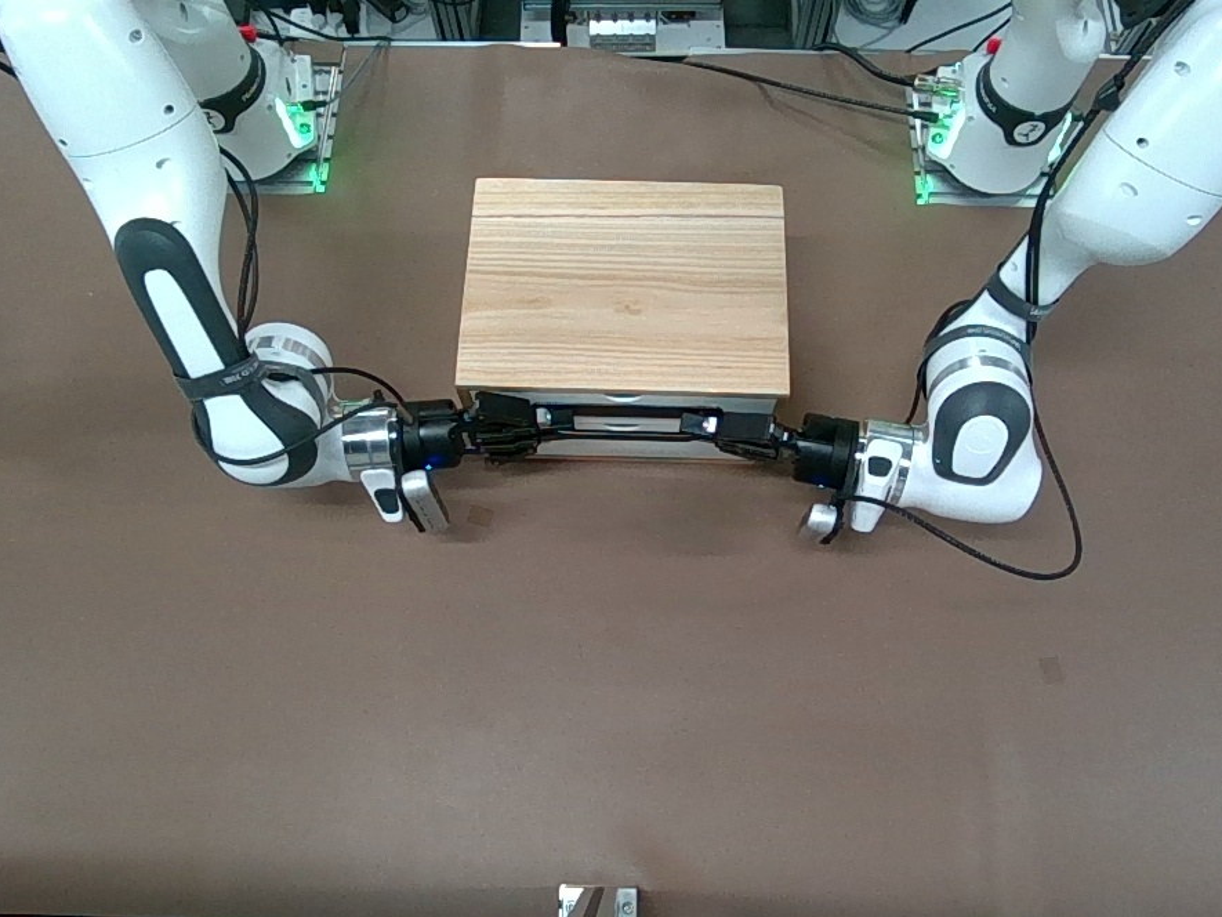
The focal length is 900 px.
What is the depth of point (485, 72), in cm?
132.7
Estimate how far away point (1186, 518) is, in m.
1.110
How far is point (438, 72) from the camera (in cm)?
133.4
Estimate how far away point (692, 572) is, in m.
1.087
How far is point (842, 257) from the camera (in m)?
1.232
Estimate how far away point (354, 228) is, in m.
1.246
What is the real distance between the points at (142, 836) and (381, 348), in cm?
63.9
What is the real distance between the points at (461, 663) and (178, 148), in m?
0.605
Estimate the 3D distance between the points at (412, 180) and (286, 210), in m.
0.179
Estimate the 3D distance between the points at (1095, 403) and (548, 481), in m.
0.707
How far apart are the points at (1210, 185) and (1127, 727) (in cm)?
62.7
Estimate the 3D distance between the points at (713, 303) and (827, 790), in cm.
55.3
